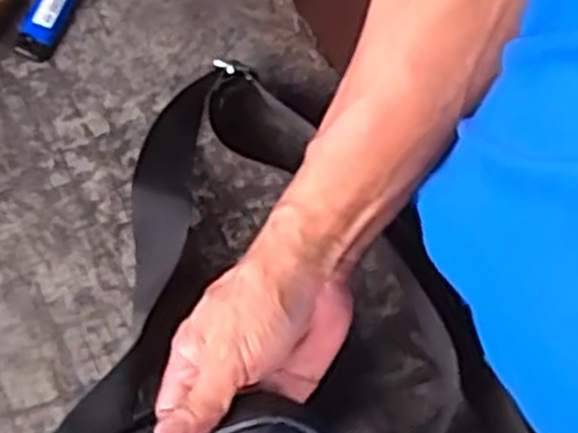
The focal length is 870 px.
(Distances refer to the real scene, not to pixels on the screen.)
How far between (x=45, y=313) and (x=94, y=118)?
0.430ft

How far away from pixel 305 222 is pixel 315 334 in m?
0.06

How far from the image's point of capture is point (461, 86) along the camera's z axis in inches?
16.64

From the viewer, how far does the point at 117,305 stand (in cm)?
53.0

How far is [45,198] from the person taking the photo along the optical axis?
1.779ft

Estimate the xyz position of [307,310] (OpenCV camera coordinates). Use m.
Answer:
(0.008, 0.047, 0.459)

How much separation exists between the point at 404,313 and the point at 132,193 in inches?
7.06

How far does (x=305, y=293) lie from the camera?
458 mm

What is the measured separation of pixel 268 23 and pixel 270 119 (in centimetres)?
7.5

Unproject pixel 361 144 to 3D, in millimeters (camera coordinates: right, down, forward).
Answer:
(35, -36, 435)

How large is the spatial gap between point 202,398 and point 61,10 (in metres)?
0.28

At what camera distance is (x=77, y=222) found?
54.0cm

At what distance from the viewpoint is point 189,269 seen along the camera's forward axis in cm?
54.2

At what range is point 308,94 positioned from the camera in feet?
1.94

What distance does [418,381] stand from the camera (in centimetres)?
54.5

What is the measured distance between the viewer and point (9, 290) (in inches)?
20.58

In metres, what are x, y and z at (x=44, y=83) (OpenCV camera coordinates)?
(-0.163, -0.088, 0.564)

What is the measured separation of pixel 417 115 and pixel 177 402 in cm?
19.8
